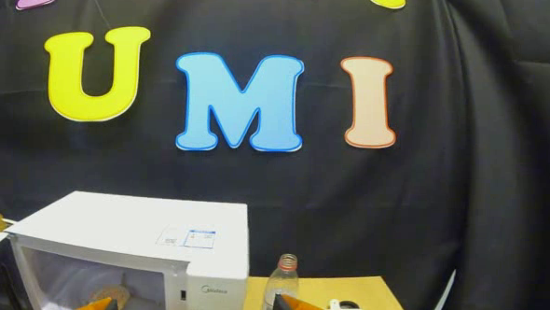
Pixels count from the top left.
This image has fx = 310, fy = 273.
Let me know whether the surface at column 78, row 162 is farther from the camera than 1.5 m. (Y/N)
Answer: N
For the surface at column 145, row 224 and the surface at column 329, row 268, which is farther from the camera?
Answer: The surface at column 329, row 268.
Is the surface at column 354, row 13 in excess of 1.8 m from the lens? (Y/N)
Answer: N
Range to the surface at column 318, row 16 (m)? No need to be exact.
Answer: The surface at column 318, row 16 sits about 0.83 m away.
